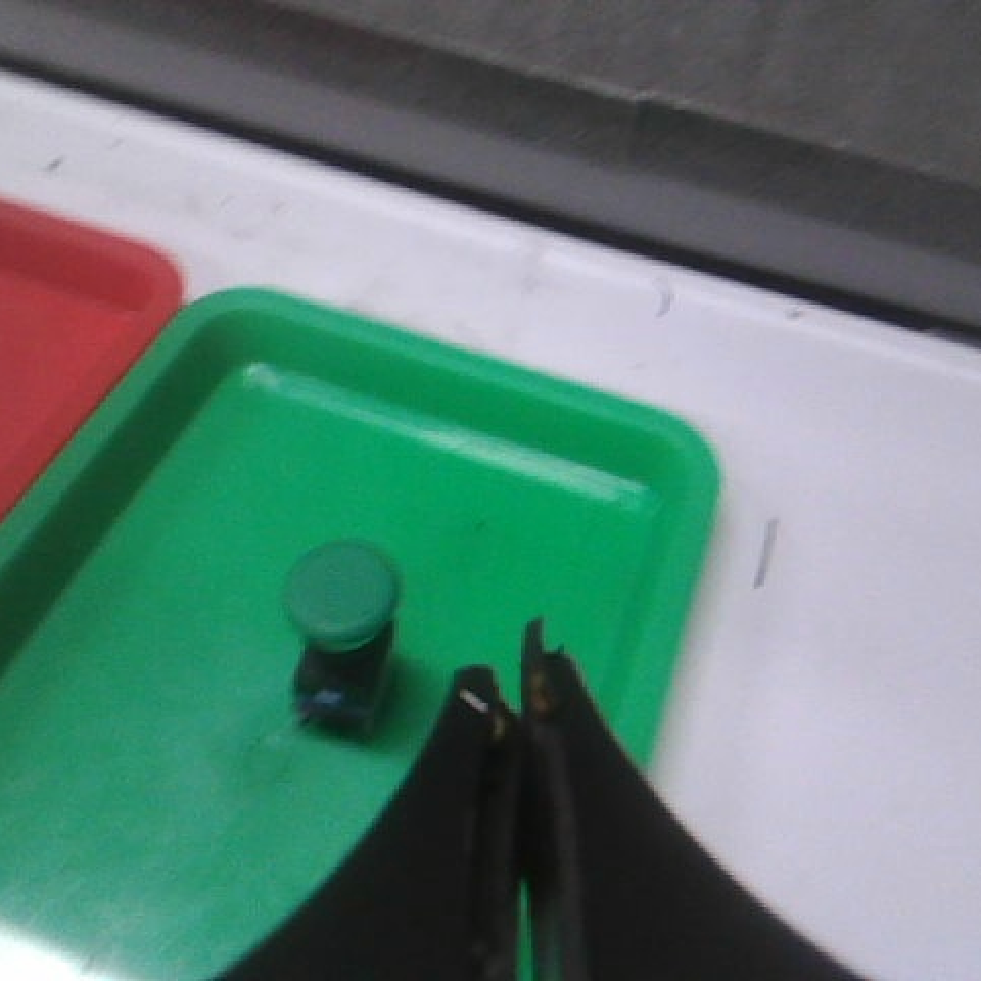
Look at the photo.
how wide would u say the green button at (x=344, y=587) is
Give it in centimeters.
Approx. 3.7 centimeters

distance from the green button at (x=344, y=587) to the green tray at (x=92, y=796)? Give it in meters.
Approx. 0.120 meters

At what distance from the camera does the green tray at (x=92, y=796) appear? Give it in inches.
Approx. 13.8 inches

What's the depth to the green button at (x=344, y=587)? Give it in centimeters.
Approx. 32.8 centimeters

